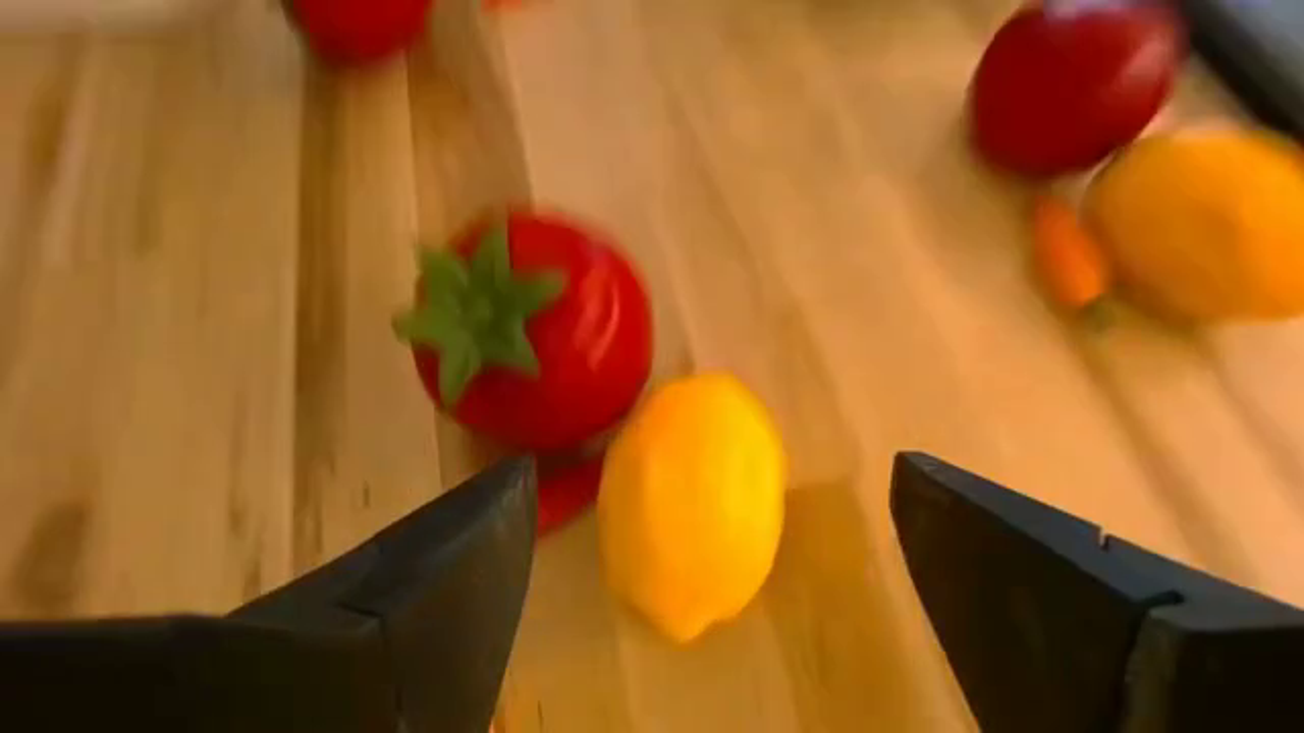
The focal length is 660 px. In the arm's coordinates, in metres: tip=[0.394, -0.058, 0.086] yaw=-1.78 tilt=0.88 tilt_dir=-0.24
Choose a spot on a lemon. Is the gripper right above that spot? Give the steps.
Lemon: at (693, 499)
Going straight down, the gripper lands at: (700, 559)
Error right in the image ≈ -0.002 m
Error up in the image ≈ 0.013 m
Image right, in the arm's axes = (cos(yaw), sin(yaw)) = (cos(-1.78), sin(-1.78)) = (-0.208, -0.978)
Image up, in the arm's axes = (-sin(yaw), cos(yaw)) = (0.978, -0.208)
Move = error right × image right + error up × image up = -0.002 × (-0.208, -0.978) + 0.013 × (0.978, -0.208) = (0.013, -0.001) m
Target = tip + move = (0.394, -0.058) + (0.013, -0.001) = (0.407, -0.059) m
Distance to move = √(0.013² + (-0.001)²) = 0.013 m
Lined up (within 0.02 m)? 0.013 < 0.02, so yes
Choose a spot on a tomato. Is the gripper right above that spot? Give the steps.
Tomato: at (528, 324)
Going straight down, the gripper lands at: (700, 559)
Error right in the image ≈ -0.043 m
Error up in the image ≈ 0.051 m
Image right, in the arm's axes = (cos(yaw), sin(yaw)) = (cos(-1.78), sin(-1.78)) = (-0.208, -0.978)
Image up, in the arm's axes = (-sin(yaw), cos(yaw)) = (0.978, -0.208)
Move = error right × image right + error up × image up = -0.043 × (-0.208, -0.978) + 0.051 × (0.978, -0.208) = (0.059, 0.031) m
Target = tip + move = (0.394, -0.058) + (0.059, 0.031) = (0.453, -0.027) m
Distance to move = √(0.059² + 0.031²) = 0.067 m
Lined up (within 0.02 m)? 0.067 ≥ 0.02, so no
